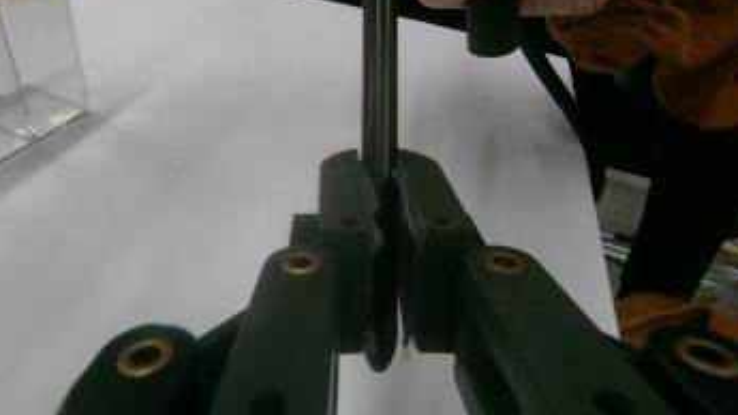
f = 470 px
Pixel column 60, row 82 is 29 millimetres above the table.
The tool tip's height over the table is 98 millimetres.
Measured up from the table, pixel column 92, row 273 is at 0 millimetres.
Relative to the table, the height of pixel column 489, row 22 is 101 millimetres.
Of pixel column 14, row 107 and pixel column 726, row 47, pixel column 726, row 47 is higher.
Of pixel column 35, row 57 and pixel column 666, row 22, pixel column 35, row 57 is lower.
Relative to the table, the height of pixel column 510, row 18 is 104 millimetres.
